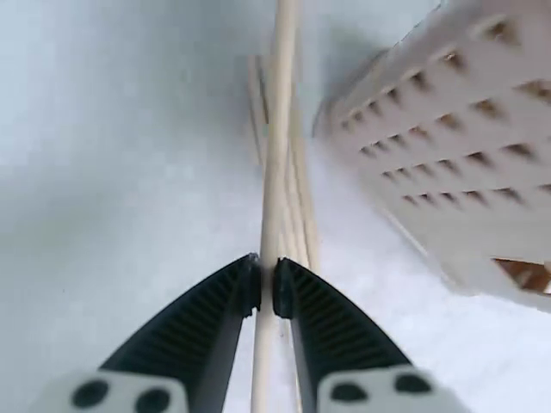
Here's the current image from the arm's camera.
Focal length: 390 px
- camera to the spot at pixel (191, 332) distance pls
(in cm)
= 9.4
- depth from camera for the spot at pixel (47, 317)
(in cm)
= 19.9
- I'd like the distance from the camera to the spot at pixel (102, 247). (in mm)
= 205
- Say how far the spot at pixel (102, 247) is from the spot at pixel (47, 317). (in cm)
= 4.4
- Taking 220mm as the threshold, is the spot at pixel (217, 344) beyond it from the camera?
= nope
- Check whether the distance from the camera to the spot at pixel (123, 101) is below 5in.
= nope
